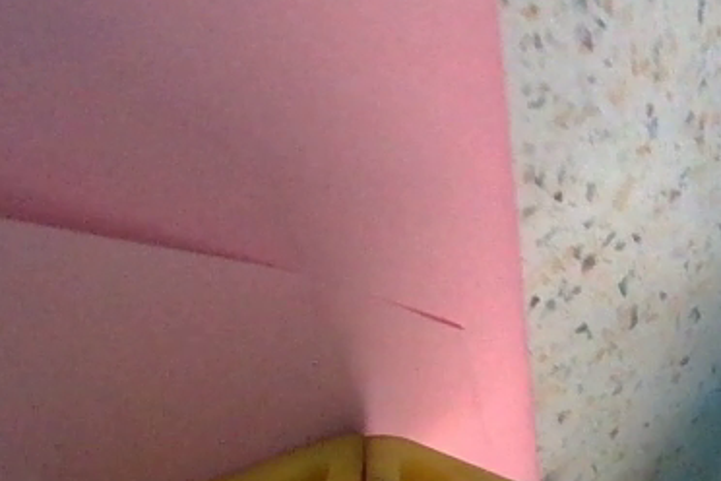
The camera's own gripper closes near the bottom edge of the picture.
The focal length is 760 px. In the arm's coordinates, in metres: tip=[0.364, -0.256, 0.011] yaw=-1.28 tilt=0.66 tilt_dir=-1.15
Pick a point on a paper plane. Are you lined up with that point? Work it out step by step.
Paper plane: pixel (214, 161)
Where the gripper would land, going straight down: (359, 476)
Offset right in the image: about -0.018 m
Offset up in the image: about 0.046 m
Image right, in the arm's axes = (cos(yaw), sin(yaw)) = (cos(-1.28), sin(-1.28)) = (0.287, -0.958)
Image up, in the arm's axes = (-sin(yaw), cos(yaw)) = (0.958, 0.287)
Move = offset right * image right + offset up * image up = -0.018 * (0.287, -0.958) + 0.046 * (0.958, 0.287) = (0.039, 0.030) m
Target = tip + move = (0.364, -0.256) + (0.039, 0.030) = (0.403, -0.226) m
Length of the move = sqrt(0.039^2 + 0.030^2) = 0.049 m
Lined up (within 0.02 m)? 0.049 >= 0.02, so no
